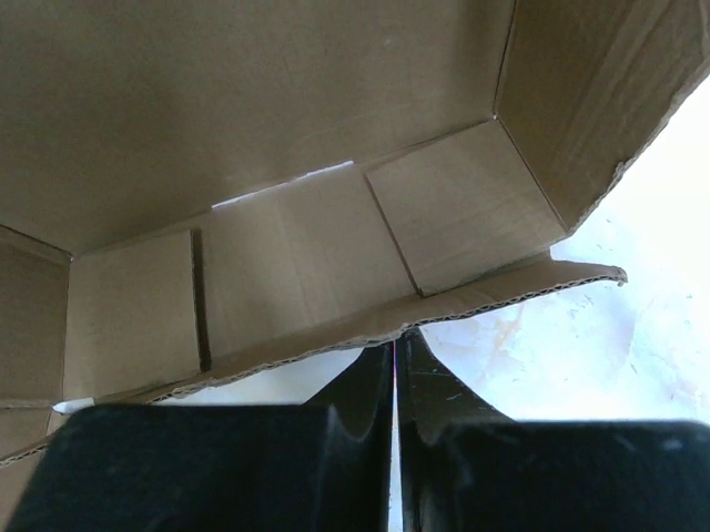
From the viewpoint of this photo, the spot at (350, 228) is 18 centimeters away.
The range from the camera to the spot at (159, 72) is 12 centimeters.
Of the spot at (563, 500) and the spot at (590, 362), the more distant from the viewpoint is the spot at (590, 362).
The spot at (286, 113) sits 15 centimeters from the camera.
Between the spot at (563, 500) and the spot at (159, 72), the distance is 13 centimeters.
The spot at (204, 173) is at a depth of 17 centimeters.
